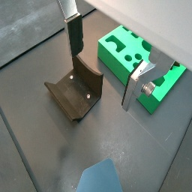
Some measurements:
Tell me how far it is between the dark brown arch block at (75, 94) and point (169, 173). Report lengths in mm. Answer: About 268 millimeters apart.
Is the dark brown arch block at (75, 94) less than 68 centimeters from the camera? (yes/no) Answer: Yes
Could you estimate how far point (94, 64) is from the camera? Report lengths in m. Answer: 0.403 meters from the camera.
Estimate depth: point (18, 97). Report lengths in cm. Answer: The camera is 34.1 centimeters from point (18, 97).
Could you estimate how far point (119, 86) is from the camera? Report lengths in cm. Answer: Depth: 36.2 centimeters.
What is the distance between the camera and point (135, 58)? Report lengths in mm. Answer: 365 millimeters, roughly.
